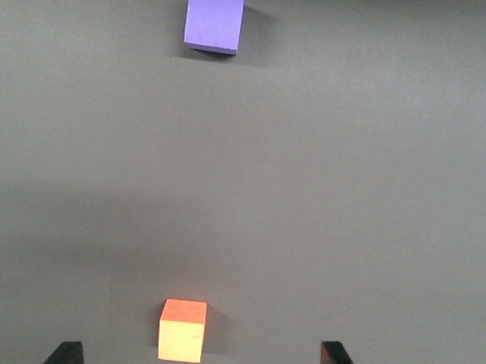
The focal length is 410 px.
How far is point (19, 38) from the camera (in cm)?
51.5
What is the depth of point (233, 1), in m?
0.445
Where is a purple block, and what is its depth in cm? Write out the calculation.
Position in the image: (214, 16)
Endpoints: (187, 16), (240, 24)
Size in pixels = sqrt((240 - 187)**2 + (24 - 16)**2) = 54 px
Real size ~ 6.1 cm
Distance from the camera = focal length * real size / size in pixels = 410 * 6.1 / 54 = 46.3 cm
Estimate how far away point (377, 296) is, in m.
0.593
